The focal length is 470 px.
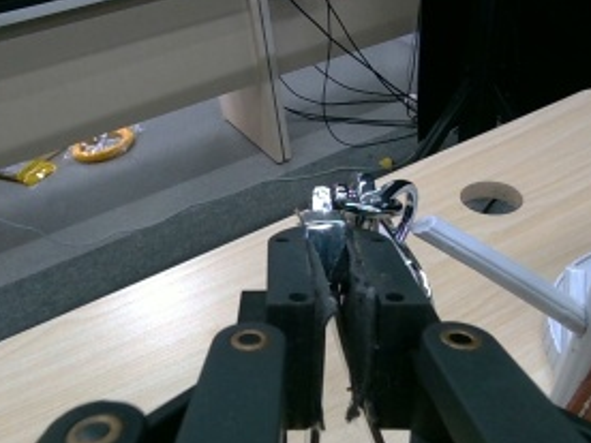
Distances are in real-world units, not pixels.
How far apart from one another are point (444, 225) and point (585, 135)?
17.38 inches

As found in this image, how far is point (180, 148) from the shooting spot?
81.12 inches

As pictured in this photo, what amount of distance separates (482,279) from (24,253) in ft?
5.339

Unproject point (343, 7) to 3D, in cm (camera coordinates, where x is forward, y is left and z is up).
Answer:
(163.6, -16.7, 74.5)

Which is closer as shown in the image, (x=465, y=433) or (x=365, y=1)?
(x=465, y=433)

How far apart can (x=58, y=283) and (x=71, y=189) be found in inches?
23.40

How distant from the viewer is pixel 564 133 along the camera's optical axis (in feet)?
1.544

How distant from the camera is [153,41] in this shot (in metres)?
1.387

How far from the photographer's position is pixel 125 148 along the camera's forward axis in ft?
6.958

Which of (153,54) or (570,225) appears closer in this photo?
(570,225)

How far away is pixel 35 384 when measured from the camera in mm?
299

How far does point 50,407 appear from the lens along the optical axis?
284 mm

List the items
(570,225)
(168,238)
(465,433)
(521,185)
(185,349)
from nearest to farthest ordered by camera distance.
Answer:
(465,433) → (185,349) → (570,225) → (521,185) → (168,238)

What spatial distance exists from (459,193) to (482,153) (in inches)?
3.01

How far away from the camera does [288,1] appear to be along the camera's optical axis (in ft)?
4.999

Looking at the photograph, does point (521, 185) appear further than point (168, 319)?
Yes

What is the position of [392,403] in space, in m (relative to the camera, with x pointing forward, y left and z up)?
(0.079, -0.017, -0.031)

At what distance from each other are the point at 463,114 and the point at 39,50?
1217 millimetres

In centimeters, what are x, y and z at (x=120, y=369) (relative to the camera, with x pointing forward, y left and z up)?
(30.2, 11.5, -9.8)

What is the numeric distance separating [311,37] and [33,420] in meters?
1.574

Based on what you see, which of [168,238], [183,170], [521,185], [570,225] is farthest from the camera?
[183,170]

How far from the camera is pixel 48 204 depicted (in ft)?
5.950

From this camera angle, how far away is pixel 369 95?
7.106ft
